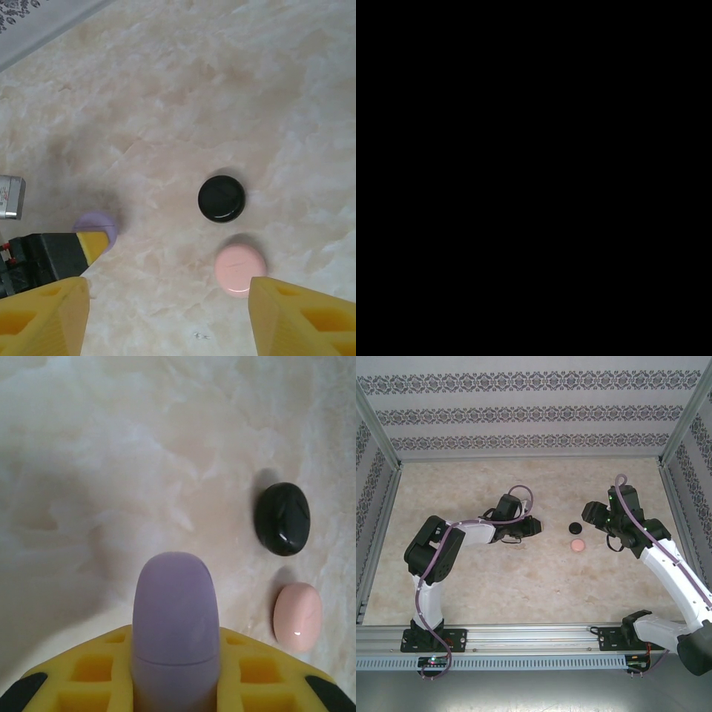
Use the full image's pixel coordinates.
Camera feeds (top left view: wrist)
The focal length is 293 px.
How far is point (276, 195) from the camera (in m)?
0.289
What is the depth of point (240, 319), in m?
0.278
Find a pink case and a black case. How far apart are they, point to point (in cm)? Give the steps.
Pink case: pixel (240, 271), depth: about 26.8 cm
Black case: pixel (222, 197), depth: about 29.2 cm
Difference in the image plane: about 6.7 cm
Depth difference = 29.2 - 26.8 = 2.4 cm
Total distance = sqrt(difference in the image plane^2 + depth difference^2) = sqrt(6.7^2 + 2.4^2) = 7.1 cm
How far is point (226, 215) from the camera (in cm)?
28.8
